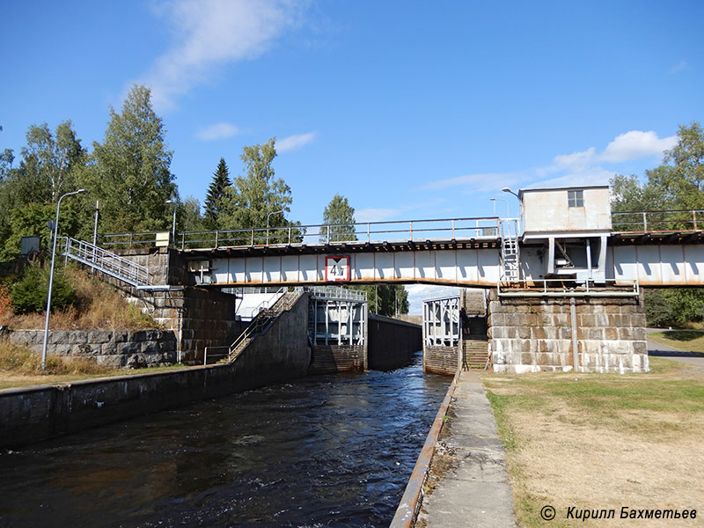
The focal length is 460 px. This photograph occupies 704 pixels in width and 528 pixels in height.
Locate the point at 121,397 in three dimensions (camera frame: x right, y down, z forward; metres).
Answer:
(-9.33, 5.41, 18.69)

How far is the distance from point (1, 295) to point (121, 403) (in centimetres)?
984

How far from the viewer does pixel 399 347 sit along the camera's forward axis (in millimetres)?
71875

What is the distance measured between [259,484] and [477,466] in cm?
582

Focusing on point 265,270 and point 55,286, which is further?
point 265,270

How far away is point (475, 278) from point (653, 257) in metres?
9.40

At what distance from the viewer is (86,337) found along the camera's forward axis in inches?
827

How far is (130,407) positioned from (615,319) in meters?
23.3

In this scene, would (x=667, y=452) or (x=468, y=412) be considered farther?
(x=468, y=412)

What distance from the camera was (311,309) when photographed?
44094mm

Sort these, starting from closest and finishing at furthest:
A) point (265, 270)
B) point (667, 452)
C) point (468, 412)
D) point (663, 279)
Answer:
point (667, 452)
point (468, 412)
point (663, 279)
point (265, 270)

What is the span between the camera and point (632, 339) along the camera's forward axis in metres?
23.4

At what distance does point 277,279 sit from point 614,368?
19.8 meters

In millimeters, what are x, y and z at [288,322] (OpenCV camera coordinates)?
(-5140, 4715, 37125)

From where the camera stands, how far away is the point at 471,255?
2722cm

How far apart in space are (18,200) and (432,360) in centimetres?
5029

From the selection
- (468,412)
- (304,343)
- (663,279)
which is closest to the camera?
(468,412)

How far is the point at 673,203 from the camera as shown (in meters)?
56.7

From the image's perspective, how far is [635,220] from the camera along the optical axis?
2672 inches

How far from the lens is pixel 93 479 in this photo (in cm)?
1151

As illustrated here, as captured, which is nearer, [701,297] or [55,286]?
[55,286]

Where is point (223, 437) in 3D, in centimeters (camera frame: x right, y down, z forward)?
(-452, 609, 1616)

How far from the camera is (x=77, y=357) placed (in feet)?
67.2
